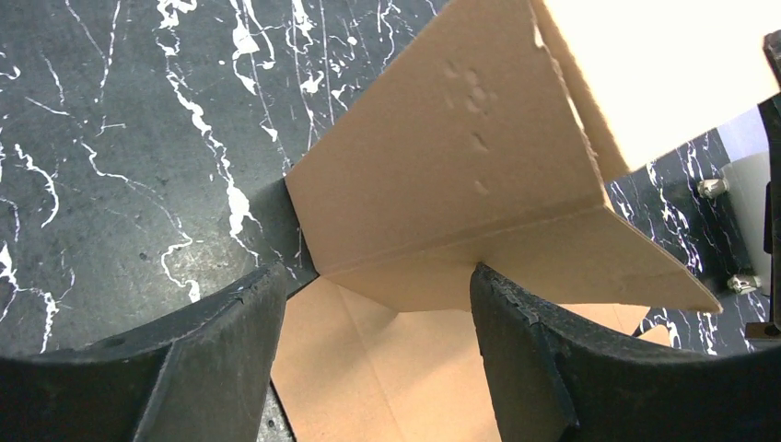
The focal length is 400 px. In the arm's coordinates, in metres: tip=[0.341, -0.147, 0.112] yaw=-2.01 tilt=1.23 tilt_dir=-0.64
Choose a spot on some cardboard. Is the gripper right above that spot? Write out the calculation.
Cardboard: pixel (446, 181)
Spot straight below the gripper: (296, 297)
Error right in the image ≈ 0.006 m
Error up in the image ≈ 0.024 m
Image right, in the arm's axes = (cos(yaw), sin(yaw)) = (cos(-2.01), sin(-2.01)) = (-0.425, -0.905)
Image up, in the arm's axes = (-sin(yaw), cos(yaw)) = (0.905, -0.425)
Move = error right · image right + error up · image up = 0.006 · (-0.425, -0.905) + 0.024 · (0.905, -0.425) = (0.019, -0.016) m
New position = tip + move = (0.341, -0.147) + (0.019, -0.016) = (0.360, -0.163) m
Length of the move = √(0.019² + (-0.016)²) = 0.025 m
Lined up (within 0.02 m)? 0.025 ≥ 0.02, so no
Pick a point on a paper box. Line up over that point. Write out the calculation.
Paper box: pixel (538, 94)
Spot straight below the gripper: (296, 297)
Error right in the image ≈ 0.001 m
Error up in the image ≈ 0.030 m
Image right, in the arm's axes = (cos(yaw), sin(yaw)) = (cos(-2.01), sin(-2.01)) = (-0.425, -0.905)
Image up, in the arm's axes = (-sin(yaw), cos(yaw)) = (0.905, -0.425)
Move = error right · image right + error up · image up = 0.001 · (-0.425, -0.905) + 0.030 · (0.905, -0.425) = (0.027, -0.014) m
New position = tip + move = (0.341, -0.147) + (0.027, -0.014) = (0.368, -0.161) m
Length of the move = √(0.027² + (-0.014)²) = 0.030 m
Lined up before the move (within 0.02 m)? 0.030 ≥ 0.02, so no
